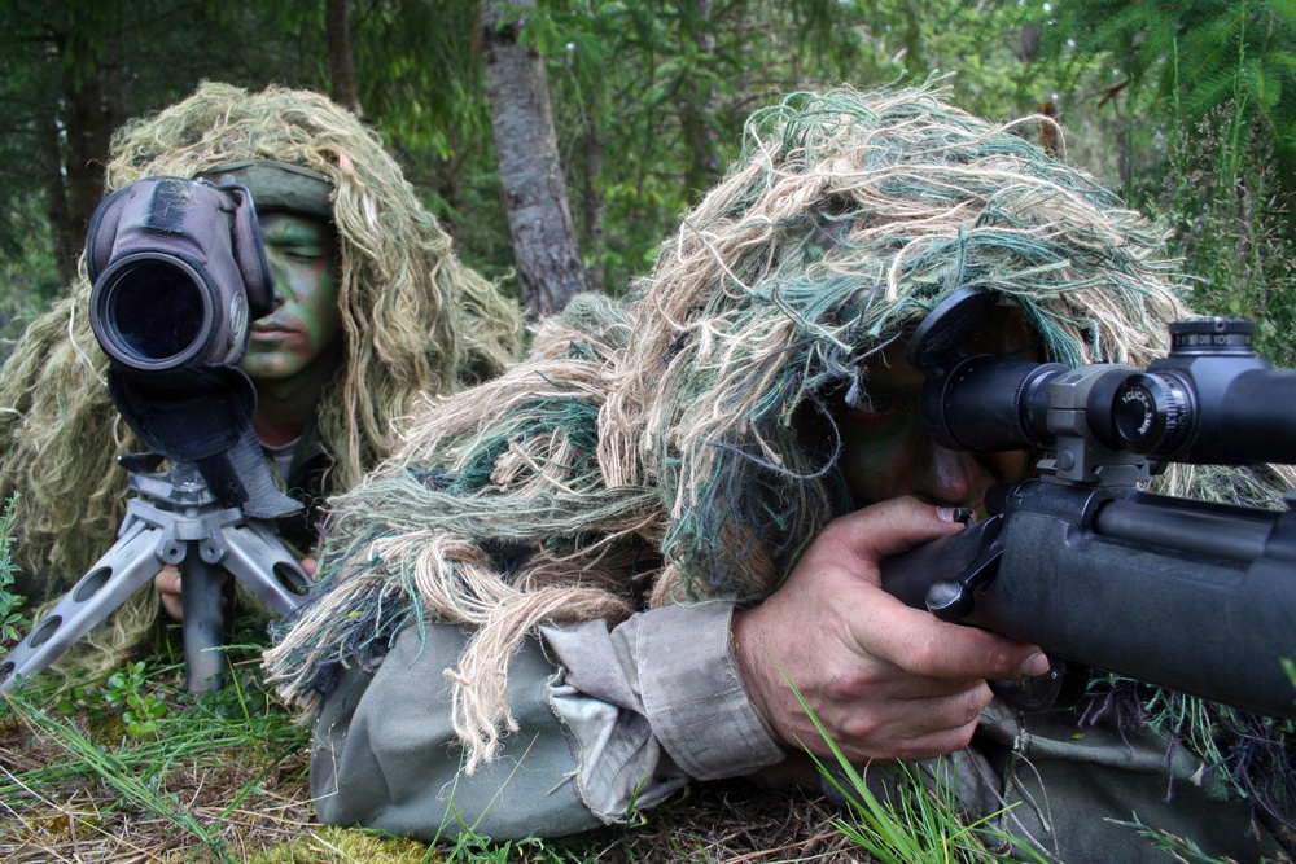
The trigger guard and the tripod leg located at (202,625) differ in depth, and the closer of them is the trigger guard.
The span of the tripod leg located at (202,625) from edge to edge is 32 millimetres.
